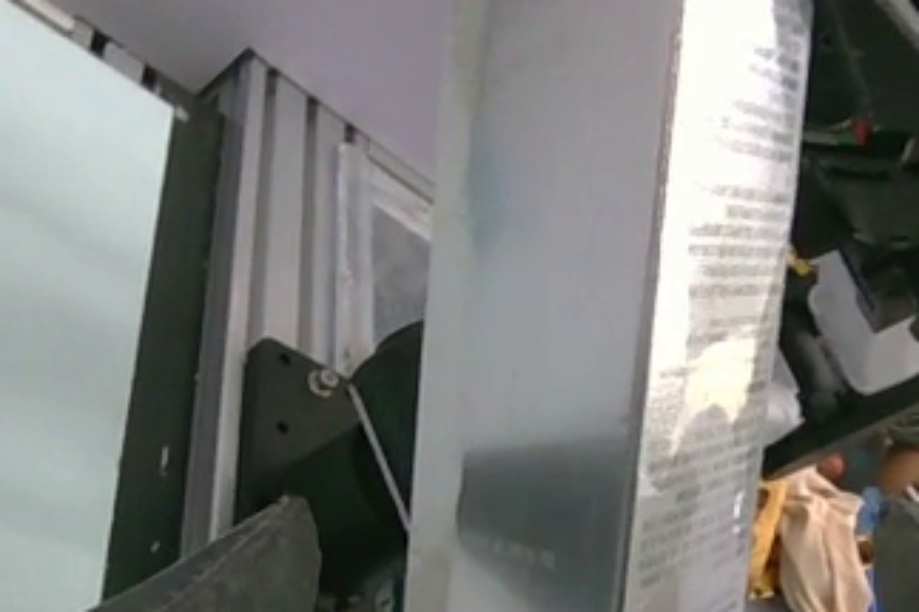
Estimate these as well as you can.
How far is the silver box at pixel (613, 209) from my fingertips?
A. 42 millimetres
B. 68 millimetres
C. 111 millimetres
A. 42 millimetres

